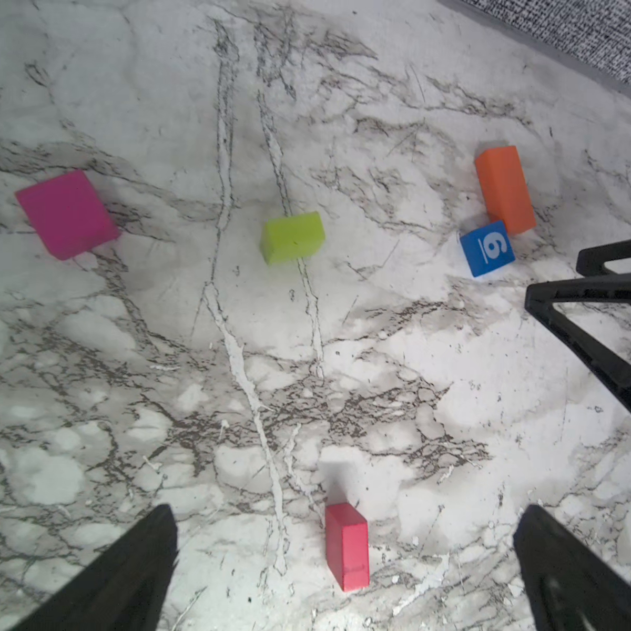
- Always grabbing the leftmost remaining item in view, which of the magenta block seen at (63, 206) or the narrow crimson block seen at (347, 544) gets picked second? Format: JSON
- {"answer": "the narrow crimson block"}
- To slide the magenta block seen at (63, 206) toward the centre of the photo, which side of it should you push on, left or right? Format: JSON
- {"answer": "left"}
